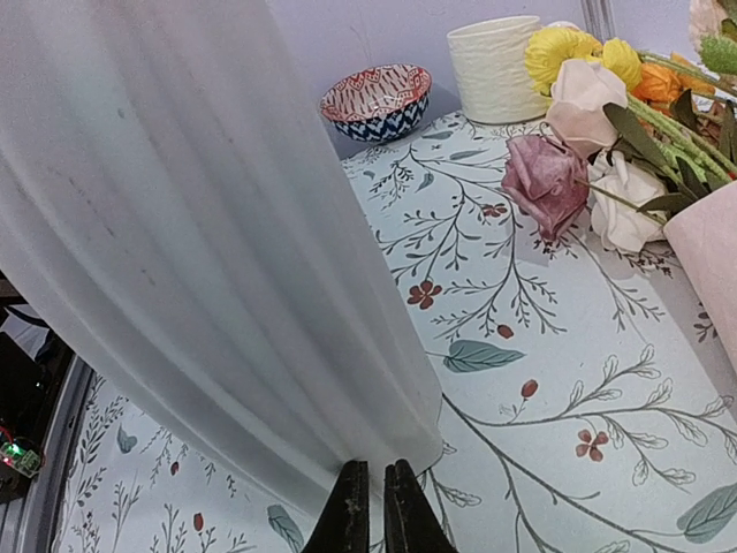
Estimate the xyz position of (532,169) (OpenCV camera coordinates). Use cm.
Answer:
(7.5, -4.8, 16.7)

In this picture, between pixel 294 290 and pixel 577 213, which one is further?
pixel 577 213

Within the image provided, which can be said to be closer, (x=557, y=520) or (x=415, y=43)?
(x=557, y=520)

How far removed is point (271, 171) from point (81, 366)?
0.332 m

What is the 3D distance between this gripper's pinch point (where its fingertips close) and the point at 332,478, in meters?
0.013

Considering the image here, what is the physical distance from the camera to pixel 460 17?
15.51 inches

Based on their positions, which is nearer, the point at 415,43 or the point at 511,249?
the point at 511,249

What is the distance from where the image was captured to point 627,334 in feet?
0.436

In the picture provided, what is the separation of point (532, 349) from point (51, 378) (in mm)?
368

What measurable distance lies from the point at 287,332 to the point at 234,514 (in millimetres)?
117

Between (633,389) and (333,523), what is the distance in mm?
115

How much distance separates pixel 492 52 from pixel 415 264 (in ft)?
0.660

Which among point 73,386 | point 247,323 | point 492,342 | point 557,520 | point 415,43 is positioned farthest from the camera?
point 415,43

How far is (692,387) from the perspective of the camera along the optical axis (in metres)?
0.104

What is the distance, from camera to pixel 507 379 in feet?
0.466

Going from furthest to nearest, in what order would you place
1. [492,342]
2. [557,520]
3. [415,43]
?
[415,43]
[492,342]
[557,520]

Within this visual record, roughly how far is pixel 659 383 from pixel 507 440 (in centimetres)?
6.1

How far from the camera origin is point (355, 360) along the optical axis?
0.081 m

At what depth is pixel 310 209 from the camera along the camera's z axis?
67mm

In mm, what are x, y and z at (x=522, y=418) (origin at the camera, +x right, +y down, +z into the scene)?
(54, 52, 127)

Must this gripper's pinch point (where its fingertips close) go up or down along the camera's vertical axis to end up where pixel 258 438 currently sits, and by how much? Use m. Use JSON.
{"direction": "up", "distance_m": 0.020}

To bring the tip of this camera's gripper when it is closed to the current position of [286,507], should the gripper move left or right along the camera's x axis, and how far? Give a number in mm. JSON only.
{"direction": "left", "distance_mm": 34}

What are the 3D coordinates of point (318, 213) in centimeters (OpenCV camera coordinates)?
(-0.9, -1.1, 6.8)

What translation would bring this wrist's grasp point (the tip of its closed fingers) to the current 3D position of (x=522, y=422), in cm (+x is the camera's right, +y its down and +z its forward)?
(5.3, 0.1, 3.3)

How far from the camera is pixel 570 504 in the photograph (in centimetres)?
9.7

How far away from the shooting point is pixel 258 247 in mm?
61

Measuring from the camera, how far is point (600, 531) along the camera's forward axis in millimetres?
86
